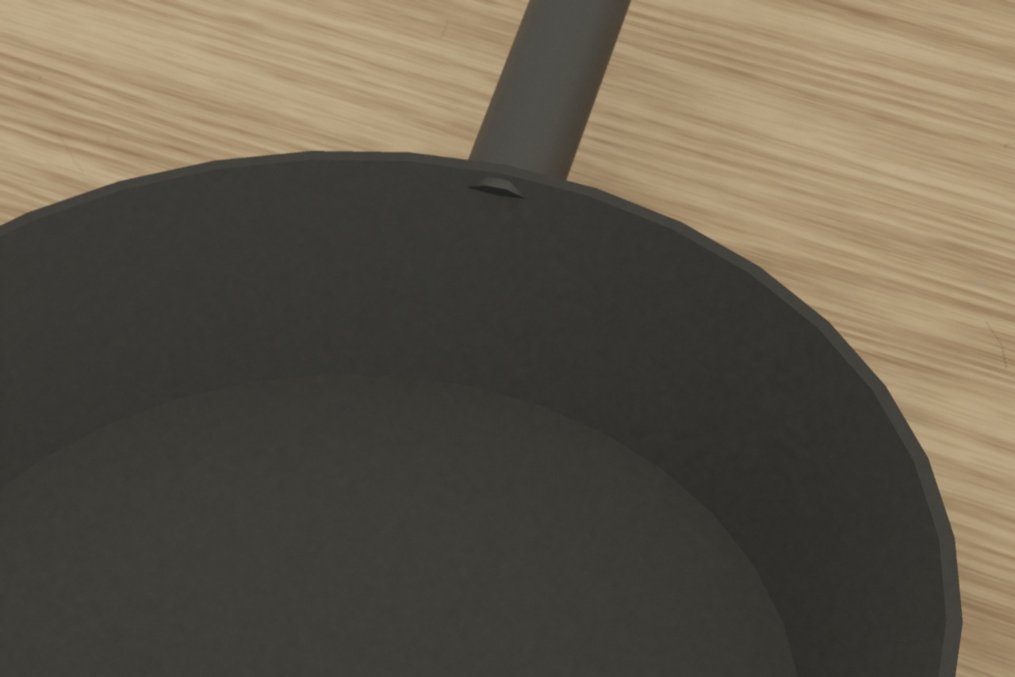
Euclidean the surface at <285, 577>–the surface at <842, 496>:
5 inches.
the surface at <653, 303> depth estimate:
25 inches.
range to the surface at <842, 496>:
24 inches.
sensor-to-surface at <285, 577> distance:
25 inches.
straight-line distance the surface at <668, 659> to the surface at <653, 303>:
3 inches.
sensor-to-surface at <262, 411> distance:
26 inches.
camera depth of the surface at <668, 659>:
24 inches.
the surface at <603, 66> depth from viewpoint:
27 inches.
